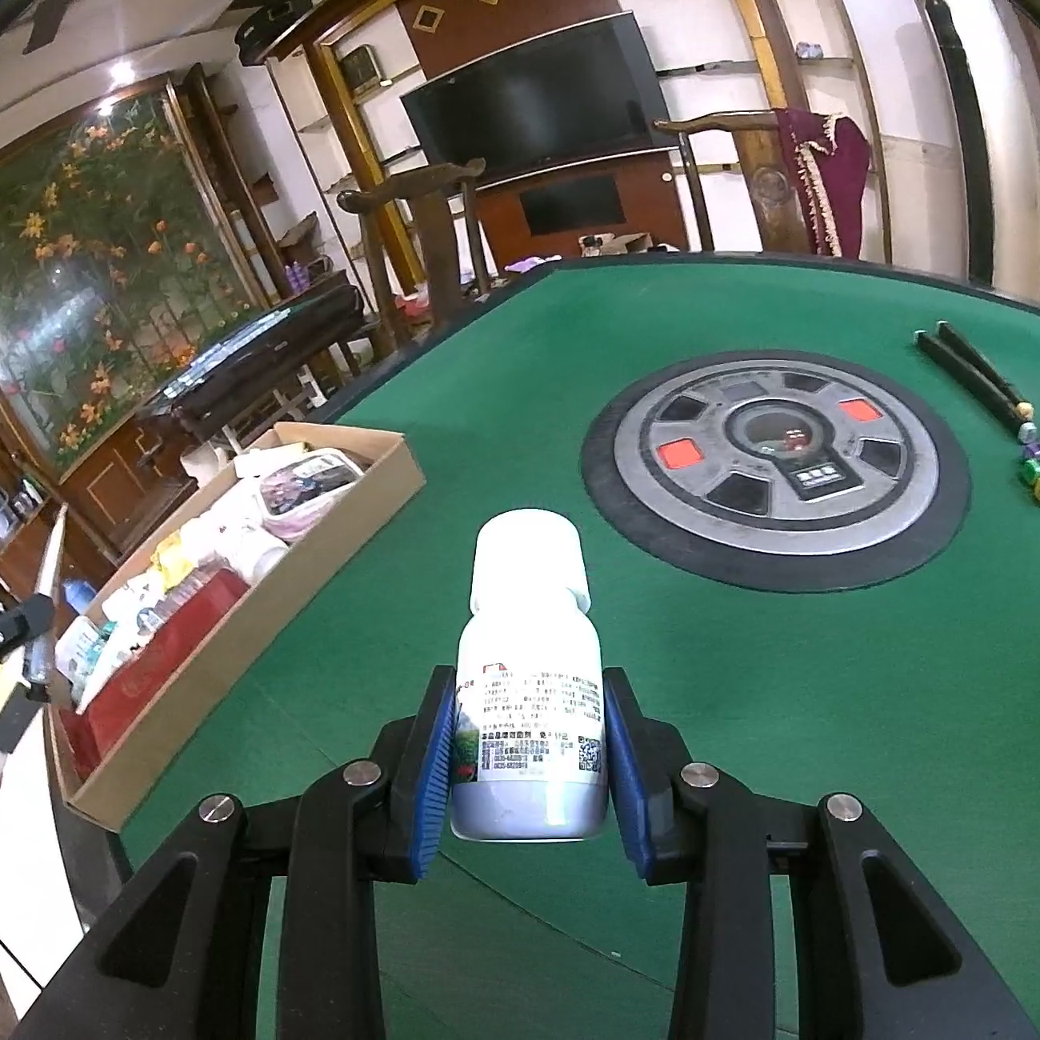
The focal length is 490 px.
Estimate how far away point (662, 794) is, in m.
0.072
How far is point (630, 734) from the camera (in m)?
0.090
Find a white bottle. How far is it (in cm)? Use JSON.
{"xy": [529, 749], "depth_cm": 8.9}
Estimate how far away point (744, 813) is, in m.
0.064
